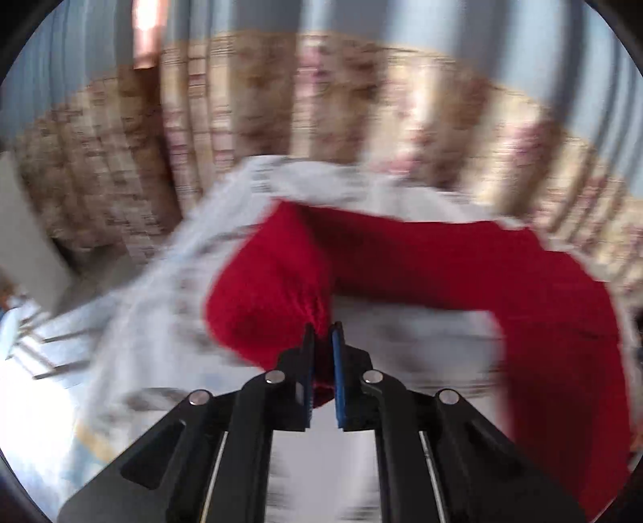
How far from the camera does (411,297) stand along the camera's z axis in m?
0.23

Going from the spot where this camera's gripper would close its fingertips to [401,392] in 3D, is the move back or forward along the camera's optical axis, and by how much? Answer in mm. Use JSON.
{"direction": "back", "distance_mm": 65}

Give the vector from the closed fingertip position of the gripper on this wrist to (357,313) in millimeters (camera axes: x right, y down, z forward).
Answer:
(32, 9, 86)

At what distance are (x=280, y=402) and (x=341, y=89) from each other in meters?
0.56

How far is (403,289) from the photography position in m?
0.23

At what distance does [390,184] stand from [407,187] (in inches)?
1.19

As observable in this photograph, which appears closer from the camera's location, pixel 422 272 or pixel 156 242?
pixel 422 272

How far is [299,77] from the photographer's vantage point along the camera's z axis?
1.392ft

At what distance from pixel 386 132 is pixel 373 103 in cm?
8.2

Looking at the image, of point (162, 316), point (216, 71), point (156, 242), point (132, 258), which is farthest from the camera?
point (132, 258)

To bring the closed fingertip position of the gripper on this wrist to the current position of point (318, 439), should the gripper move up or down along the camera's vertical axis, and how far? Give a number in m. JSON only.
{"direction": "down", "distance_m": 0.089}

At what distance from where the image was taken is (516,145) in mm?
365

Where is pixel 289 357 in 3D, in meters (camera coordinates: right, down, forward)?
(-0.012, 0.035, 0.088)

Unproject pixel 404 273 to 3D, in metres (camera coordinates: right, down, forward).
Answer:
(0.081, 0.008, 0.234)

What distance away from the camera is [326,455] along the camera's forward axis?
136mm

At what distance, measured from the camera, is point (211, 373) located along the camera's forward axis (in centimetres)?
16.7

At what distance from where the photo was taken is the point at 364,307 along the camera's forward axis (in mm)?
222

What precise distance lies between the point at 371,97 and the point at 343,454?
0.63 meters

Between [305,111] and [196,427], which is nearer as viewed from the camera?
[196,427]

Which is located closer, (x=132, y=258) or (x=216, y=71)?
(x=216, y=71)

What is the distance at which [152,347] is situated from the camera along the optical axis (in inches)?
6.73

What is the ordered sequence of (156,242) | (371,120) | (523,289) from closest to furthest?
(523,289) < (371,120) < (156,242)

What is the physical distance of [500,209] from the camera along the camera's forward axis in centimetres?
47.7

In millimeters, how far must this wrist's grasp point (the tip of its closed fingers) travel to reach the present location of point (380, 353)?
88

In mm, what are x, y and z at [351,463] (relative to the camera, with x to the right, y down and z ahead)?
(20, 140, 132)

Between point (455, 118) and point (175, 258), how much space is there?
0.57 metres
